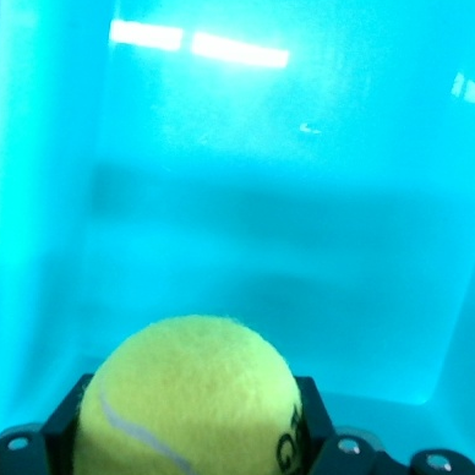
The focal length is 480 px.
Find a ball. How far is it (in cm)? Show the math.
Pixel: (189, 426)
Edge pixels: (78, 416), (301, 416)
Apparent size = 301 - 78 = 223 px
Physical size ≈ 6.1 cm
Depth = focal length × physical size / apparent size = 480 × 6.1 / 223 = 13.1 cm
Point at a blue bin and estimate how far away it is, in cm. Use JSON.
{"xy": [268, 129], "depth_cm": 25.1}
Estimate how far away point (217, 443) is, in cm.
12.0
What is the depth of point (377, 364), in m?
0.29
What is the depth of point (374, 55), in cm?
24.5
